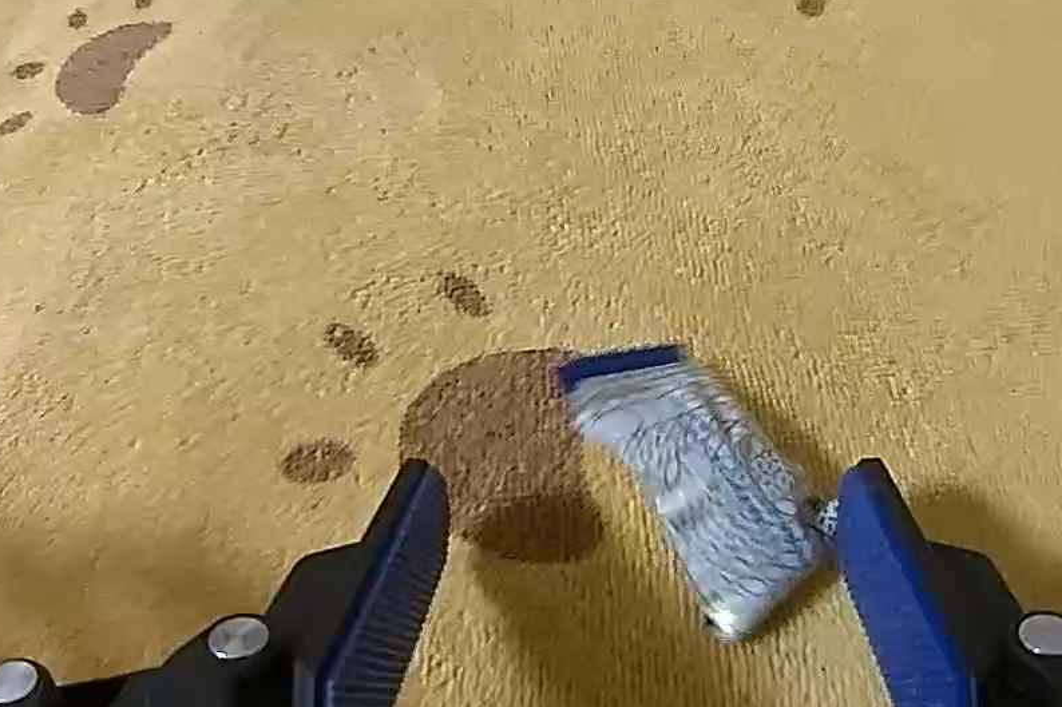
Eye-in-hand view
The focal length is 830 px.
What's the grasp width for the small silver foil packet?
2.2 cm
